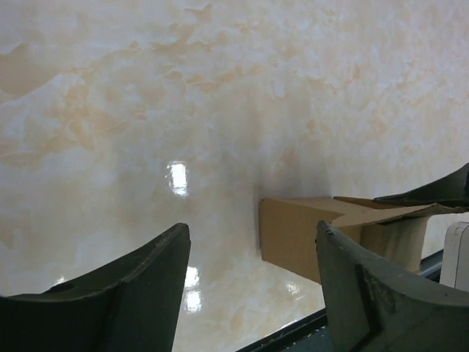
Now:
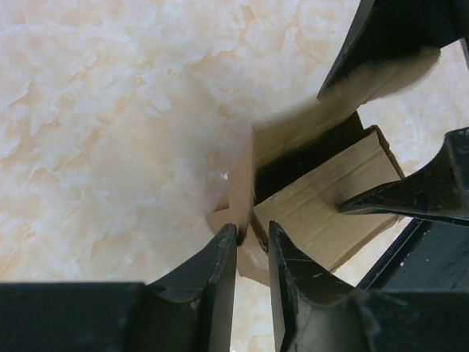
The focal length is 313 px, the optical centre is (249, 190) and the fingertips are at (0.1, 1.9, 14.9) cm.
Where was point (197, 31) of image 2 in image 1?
[323, 59]
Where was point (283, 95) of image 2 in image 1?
[348, 142]
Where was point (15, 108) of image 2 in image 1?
[188, 14]
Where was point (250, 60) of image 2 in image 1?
[342, 103]
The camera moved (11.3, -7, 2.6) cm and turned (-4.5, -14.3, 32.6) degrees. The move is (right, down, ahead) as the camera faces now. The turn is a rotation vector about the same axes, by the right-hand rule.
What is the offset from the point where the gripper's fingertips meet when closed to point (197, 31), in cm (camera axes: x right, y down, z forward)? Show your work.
In image 1: (323, 59)
Lens distortion: small
Without the rotation = (323, 59) rotated by (4.5, 14.3, -32.6) degrees = (310, -24)
Disparity in x = 310 - 197 = 113 px
Pixels from centre = 310 - 249 = 61 px
Depth = (focal length * move right - pixels from centre * move ahead) / disparity = (313 * 11.3 - 61 * 2.6) / 113 = (3536.9 - 158.6) / 113 = 3378.3 / 113 = 29.9 cm
Right of the camera ~ -5.1 cm
Down from the camera ~ -15.3 cm
From the fingertips = (right, down, depth) - fingertips = (-5.1, -15.3, 29.9) - (0.1, 1.9, 14.9) = (-5.2, -17.2, 15.0) cm
Would closing now pinch that exact spot? no
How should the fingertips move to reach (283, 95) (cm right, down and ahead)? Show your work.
In image 1: (348, 142)
Lens distortion: small
Without the rotation = (348, 142) rotated by (4.5, 14.3, -32.6) degrees = (385, 36)
Disparity in x = 385 - 283 = 102 px
Pixels from centre = 385 - 249 = 136 px
Depth = (focal length * move right - pixels from centre * move ahead) / disparity = (313 * 11.3 - 136 * 2.6) / 102 = (3536.9 - 353.6) / 102 = 3183.3 / 102 = 31.2 cm
Right of the camera = (x - centre x) * depth / focal length = (283 - 249) * 31.2 / 313 = 3.4 cm
Down from the camera = (y - centre y) * depth / focal length = (95 - 190) * 31.2 / 313 = -9.5 cm
From the fingertips = (right, down, depth) - fingertips = (3.4, -9.5, 31.2) - (0.1, 1.9, 14.9) = (3.3, -11.4, 16.3) cm
Would closing now pinch that exact spot? no
